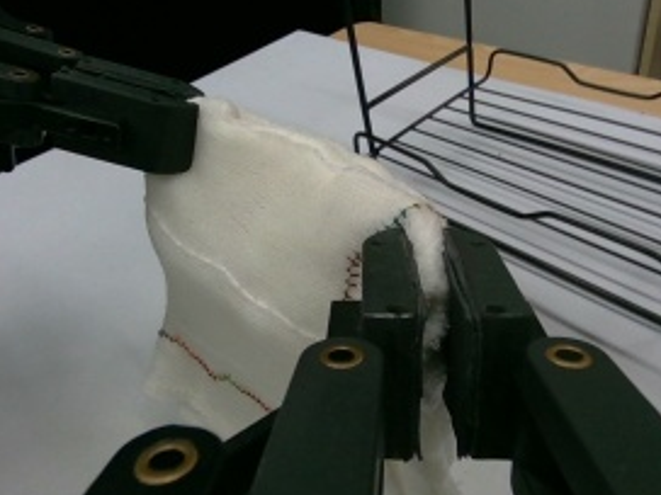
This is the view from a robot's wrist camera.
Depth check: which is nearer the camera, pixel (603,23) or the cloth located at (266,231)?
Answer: The cloth located at (266,231).
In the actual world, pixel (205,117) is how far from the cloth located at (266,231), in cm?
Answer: 4.2 centimetres.
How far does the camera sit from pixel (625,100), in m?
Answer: 0.422 metres.
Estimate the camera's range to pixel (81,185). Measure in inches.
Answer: 17.7 inches.
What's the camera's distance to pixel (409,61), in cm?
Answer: 51.1 centimetres.
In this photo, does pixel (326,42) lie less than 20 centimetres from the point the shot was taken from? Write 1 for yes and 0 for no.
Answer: 0
